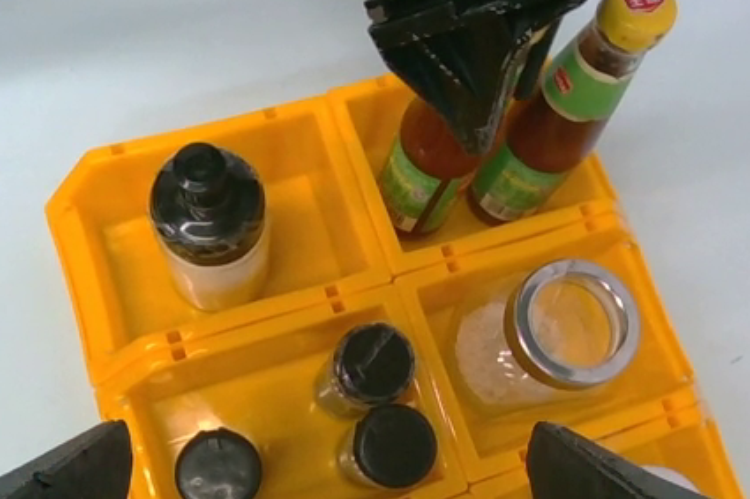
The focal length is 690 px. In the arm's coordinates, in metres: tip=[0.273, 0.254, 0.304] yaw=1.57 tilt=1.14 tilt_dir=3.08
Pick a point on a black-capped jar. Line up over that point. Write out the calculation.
Black-capped jar: at (207, 223)
Going straight down, the gripper lands at: (277, 497)
Error right in the picture ≈ -0.040 m
Error up in the picture ≈ 0.126 m
Picture right, in the arm's axes = (cos(yaw), sin(yaw)) = (cos(1.57), sin(1.57)) = (0.001, 1.000)
Picture up, in the arm's axes = (-sin(yaw), cos(yaw)) = (-1.000, 0.001)
Move = error right · picture right + error up · picture up = -0.040 · (0.001, 1.000) + 0.126 · (-1.000, 0.001) = (-0.126, -0.040) m
New position = tip + move = (0.273, 0.254) + (-0.126, -0.040) = (0.147, 0.214) m
Distance to move = √((-0.126)² + (-0.040)²) = 0.132 m
Lined up before the move (within 0.02 m)? 0.132 ≥ 0.02, so no
